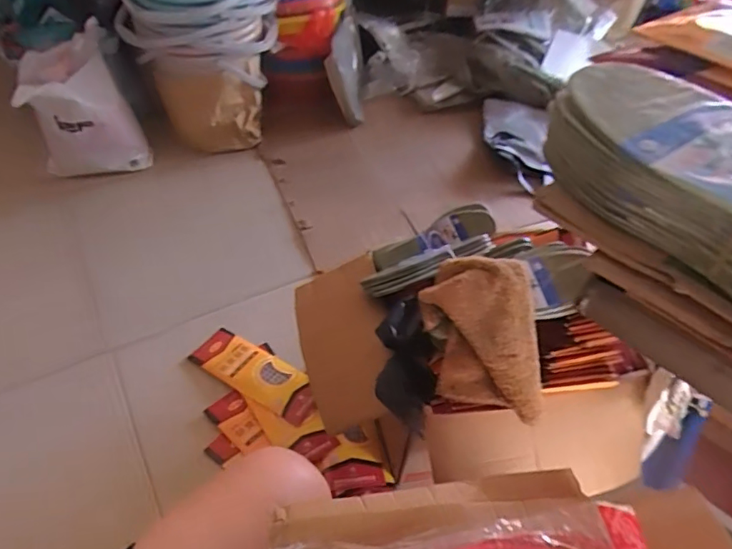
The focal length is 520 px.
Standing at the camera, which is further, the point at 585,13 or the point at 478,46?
the point at 585,13

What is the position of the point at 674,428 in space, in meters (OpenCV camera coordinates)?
(0.391, 0.196, 0.676)

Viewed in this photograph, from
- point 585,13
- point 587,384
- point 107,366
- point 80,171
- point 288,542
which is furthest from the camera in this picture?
point 585,13

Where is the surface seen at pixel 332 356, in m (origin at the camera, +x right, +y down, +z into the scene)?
(-0.055, 0.131, 0.830)

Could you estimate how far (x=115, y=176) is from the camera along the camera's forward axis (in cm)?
143.5

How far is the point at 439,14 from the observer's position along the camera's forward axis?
1988mm

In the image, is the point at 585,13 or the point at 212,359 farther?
the point at 585,13

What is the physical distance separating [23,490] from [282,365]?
56.8cm

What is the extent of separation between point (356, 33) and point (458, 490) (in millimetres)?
1629

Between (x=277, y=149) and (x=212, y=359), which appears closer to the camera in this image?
(x=212, y=359)

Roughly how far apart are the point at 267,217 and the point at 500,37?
3.405ft

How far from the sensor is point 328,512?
1.286 ft

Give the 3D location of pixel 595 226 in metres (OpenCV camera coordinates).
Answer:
(0.123, -0.026, 0.285)

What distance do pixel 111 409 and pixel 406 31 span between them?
1.631 meters

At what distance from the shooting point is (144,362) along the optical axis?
1075 mm

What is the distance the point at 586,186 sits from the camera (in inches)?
11.23

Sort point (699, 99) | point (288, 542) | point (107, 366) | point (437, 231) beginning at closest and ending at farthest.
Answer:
point (699, 99) → point (288, 542) → point (437, 231) → point (107, 366)

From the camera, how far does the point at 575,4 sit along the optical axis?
2029 millimetres

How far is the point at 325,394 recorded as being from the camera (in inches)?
31.91

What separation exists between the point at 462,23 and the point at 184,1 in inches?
49.64

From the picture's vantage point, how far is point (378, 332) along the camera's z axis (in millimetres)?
739

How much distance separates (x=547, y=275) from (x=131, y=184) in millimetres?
1208

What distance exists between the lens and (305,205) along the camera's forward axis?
5.181ft
